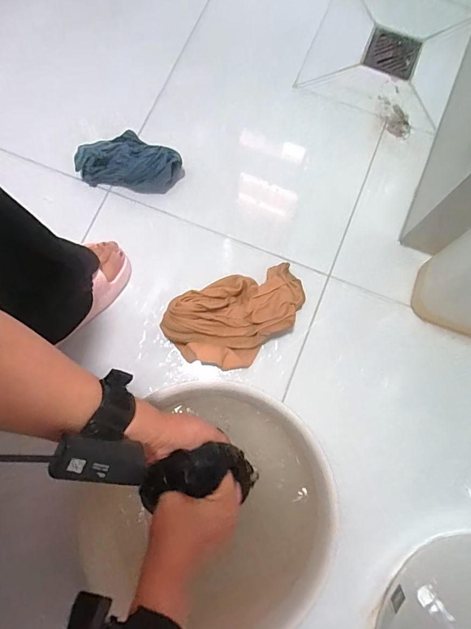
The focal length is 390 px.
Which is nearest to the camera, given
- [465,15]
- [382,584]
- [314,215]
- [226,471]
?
[226,471]

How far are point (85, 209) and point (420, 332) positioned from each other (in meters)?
0.596

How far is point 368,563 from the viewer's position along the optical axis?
567 millimetres

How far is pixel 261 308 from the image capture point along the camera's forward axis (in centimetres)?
58.0

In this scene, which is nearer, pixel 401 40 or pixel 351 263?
pixel 351 263

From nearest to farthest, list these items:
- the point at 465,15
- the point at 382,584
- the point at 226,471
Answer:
the point at 226,471, the point at 382,584, the point at 465,15

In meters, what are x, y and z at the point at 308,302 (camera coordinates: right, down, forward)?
(0.120, -0.019, 0.640)

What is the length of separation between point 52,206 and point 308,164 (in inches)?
17.80

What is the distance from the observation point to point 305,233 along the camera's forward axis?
0.659m

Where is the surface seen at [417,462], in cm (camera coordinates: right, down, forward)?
(27.9, 22.6, 59.8)

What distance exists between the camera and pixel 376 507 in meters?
0.596

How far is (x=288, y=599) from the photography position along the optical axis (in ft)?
1.502

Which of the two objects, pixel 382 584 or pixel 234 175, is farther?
pixel 234 175

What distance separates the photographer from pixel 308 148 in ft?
2.288

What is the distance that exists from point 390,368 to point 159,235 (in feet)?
1.456

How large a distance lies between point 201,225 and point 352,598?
0.611 m

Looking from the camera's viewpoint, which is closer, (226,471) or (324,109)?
(226,471)

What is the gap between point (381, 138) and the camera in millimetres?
705

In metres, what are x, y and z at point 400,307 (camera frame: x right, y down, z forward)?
(0.266, -0.011, 0.629)

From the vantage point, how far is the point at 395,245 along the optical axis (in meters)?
0.655

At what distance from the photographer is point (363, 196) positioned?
0.674 meters

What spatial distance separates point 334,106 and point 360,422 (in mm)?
562

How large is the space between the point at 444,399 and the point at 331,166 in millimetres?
433
